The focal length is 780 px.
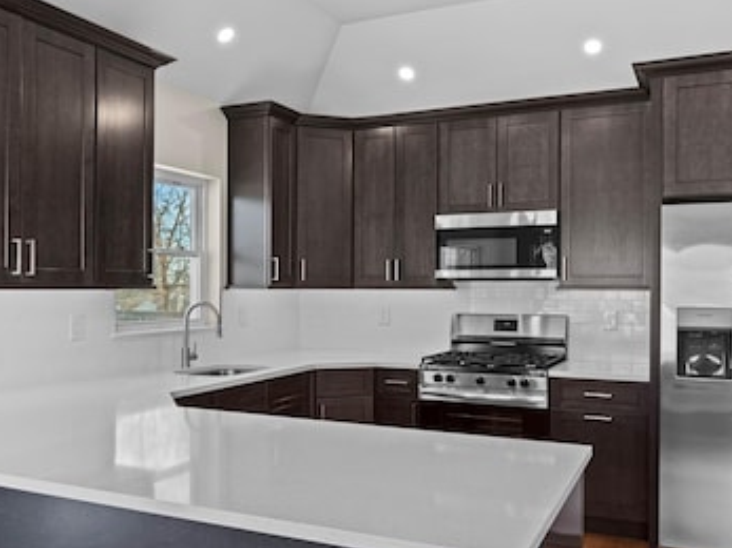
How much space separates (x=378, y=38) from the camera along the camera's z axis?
4679 millimetres

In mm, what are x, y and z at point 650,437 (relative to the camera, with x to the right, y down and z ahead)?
(1459, 839, 3992)

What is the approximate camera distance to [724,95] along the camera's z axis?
3836 millimetres

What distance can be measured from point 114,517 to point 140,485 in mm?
417

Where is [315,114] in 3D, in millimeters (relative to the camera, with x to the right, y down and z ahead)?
(-339, -1057, 5147)

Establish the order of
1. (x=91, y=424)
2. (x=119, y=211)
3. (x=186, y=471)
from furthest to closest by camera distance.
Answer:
(x=119, y=211), (x=91, y=424), (x=186, y=471)

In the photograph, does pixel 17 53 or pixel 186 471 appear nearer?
pixel 186 471

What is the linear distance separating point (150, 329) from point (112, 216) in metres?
0.93

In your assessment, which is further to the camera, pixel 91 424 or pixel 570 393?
pixel 570 393

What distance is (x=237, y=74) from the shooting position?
450cm

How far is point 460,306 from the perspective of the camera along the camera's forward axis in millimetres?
5061

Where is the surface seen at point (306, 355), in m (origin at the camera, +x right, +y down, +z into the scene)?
(-0.38, 0.53, 5.02)

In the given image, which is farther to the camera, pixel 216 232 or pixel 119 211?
pixel 216 232

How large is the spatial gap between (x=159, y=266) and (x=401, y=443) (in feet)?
8.47

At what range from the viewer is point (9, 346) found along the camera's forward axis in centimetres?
326

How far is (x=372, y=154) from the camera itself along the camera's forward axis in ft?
16.7

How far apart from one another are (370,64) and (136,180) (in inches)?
73.8

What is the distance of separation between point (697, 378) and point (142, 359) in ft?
9.19

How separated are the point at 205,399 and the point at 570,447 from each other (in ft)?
6.07

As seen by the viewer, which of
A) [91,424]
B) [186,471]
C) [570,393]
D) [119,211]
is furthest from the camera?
[570,393]

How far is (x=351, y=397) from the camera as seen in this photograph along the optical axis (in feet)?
15.1

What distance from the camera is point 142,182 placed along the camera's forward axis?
11.9ft

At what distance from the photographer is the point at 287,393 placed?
13.9 feet
